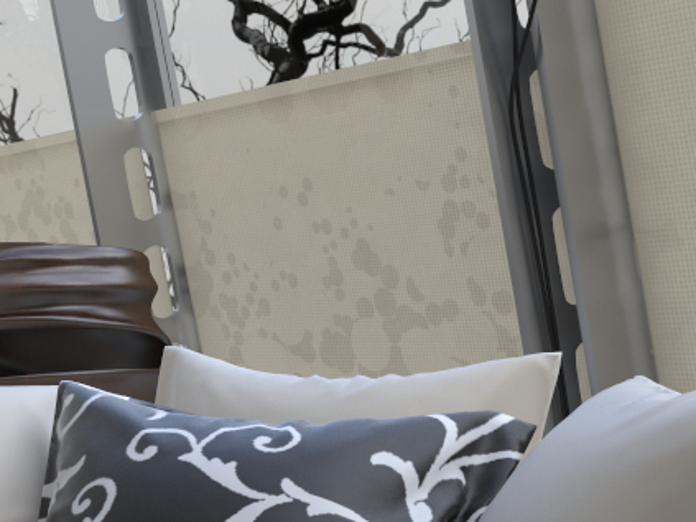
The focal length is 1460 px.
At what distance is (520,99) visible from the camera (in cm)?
306

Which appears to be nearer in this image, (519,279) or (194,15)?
(519,279)

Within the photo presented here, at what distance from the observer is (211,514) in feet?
4.87

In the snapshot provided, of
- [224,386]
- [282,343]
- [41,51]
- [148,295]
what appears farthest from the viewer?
[41,51]

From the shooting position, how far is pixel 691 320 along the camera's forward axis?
3.07 metres

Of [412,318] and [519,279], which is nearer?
[519,279]

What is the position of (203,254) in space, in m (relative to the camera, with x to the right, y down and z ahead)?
(-0.42, -0.02, 4.23)

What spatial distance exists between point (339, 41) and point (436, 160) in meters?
0.47

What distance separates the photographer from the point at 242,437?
1.59 metres

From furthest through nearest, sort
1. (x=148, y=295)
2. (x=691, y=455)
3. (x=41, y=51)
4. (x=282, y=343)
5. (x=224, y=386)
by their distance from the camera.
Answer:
1. (x=41, y=51)
2. (x=282, y=343)
3. (x=148, y=295)
4. (x=224, y=386)
5. (x=691, y=455)

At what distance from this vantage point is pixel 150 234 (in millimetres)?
4292

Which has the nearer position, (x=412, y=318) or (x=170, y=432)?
(x=170, y=432)

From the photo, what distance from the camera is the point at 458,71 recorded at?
3387mm

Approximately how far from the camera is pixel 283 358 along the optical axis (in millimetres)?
4061

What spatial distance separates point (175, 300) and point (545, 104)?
1.68 m

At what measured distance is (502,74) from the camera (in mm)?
3053

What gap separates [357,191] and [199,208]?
670 mm

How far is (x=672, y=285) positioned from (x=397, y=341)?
2.79 feet

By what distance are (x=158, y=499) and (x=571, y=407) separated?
1.77m

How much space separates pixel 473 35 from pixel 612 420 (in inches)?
67.3

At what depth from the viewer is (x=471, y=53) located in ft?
10.9

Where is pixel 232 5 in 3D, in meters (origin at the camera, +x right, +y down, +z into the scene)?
(-0.32, -0.71, 4.02)

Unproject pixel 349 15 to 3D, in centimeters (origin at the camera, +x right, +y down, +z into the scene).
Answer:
(0, -62, 370)
